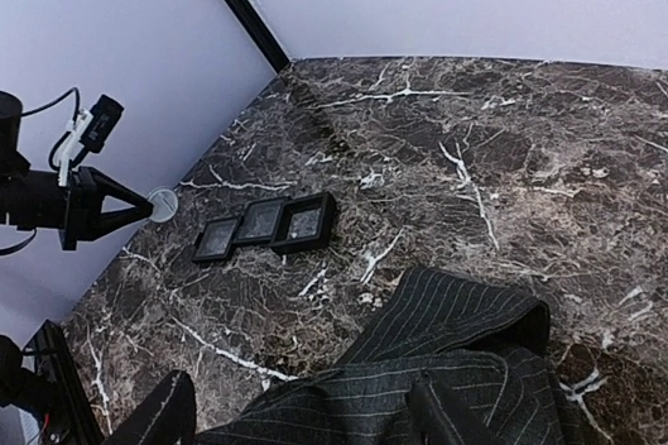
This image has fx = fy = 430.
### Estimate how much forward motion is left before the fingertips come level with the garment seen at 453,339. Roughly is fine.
12 cm.

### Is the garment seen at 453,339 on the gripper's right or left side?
Right.

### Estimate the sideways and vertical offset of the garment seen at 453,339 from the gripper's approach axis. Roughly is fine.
10 cm to the right and 12 cm down.

